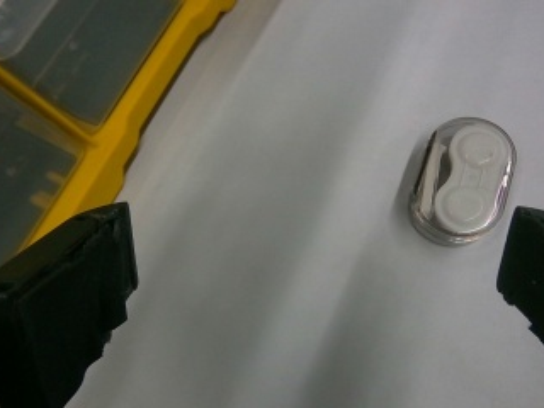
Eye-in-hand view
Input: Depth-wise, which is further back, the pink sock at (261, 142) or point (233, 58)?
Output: Not in the image.
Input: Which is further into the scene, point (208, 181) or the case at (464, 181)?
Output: point (208, 181)
